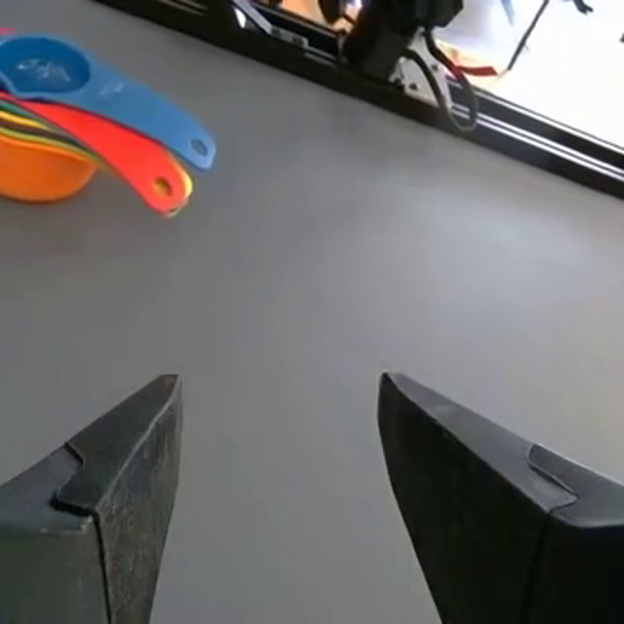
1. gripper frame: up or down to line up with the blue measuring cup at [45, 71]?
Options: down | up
up
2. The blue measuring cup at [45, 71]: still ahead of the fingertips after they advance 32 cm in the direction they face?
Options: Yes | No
No
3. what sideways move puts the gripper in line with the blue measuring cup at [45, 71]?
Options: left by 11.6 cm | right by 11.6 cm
left by 11.6 cm
